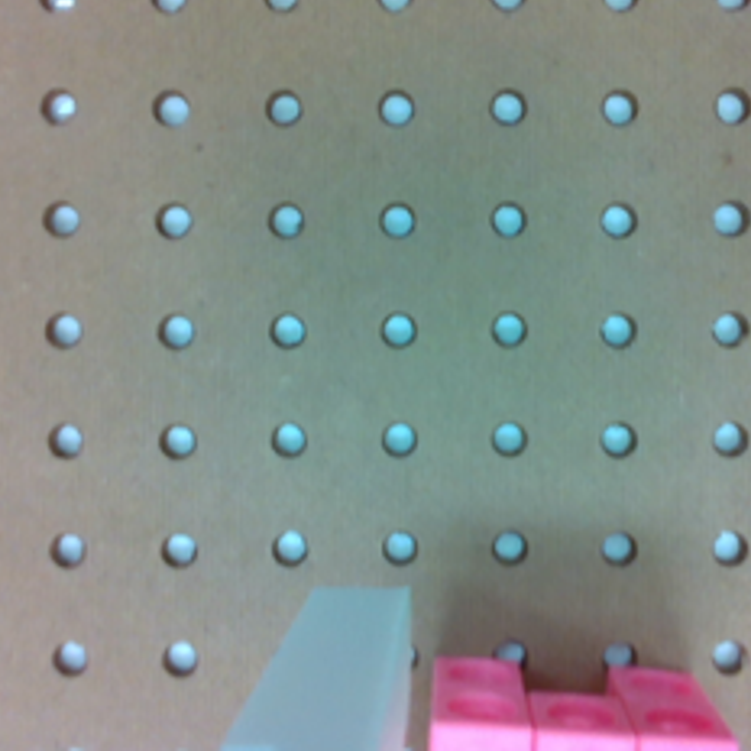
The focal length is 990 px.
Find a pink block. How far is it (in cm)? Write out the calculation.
Position in the image: (480, 710)
Opposite edges: (432, 704), (526, 704)
Size in the image = 526 - 432 = 94 px
Physical size ≈ 1.8 cm
Depth = focal length * physical size / size in the image = 990 * 1.8 / 94 = 19.0 cm
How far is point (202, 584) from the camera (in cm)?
21.2
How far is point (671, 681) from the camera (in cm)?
20.7
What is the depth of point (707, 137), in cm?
20.9
